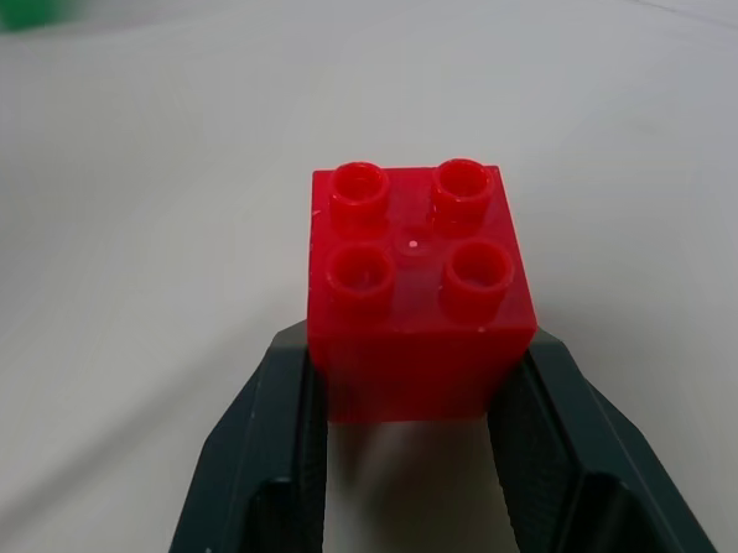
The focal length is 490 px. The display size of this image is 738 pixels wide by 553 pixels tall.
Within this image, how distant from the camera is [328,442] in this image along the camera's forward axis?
92 mm

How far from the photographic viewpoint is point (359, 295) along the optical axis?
0.066 meters

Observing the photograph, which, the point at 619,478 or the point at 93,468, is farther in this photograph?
the point at 93,468

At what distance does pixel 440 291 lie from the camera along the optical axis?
0.070 metres

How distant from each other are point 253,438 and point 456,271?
35 millimetres

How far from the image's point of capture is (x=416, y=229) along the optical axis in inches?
3.04

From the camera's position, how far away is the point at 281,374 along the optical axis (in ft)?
0.233

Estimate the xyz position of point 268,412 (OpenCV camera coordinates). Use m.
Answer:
(-0.013, 0.018, 0.065)

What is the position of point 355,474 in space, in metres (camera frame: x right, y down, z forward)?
(-0.002, 0.036, 0.089)

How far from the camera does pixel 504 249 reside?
0.075 metres

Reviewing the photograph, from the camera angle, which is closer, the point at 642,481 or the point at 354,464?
the point at 642,481

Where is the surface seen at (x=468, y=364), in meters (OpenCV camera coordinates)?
(0.015, 0.013, 0.074)

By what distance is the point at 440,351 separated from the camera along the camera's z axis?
0.233 ft

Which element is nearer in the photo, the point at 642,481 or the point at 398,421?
the point at 642,481

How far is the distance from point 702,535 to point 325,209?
2.61 inches

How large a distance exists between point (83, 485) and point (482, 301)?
0.080m

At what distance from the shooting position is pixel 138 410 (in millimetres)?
96

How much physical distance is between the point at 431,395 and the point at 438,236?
2.6 cm

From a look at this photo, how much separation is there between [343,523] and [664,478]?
0.166ft

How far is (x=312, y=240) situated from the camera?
78 millimetres

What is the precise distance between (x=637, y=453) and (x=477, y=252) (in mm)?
32
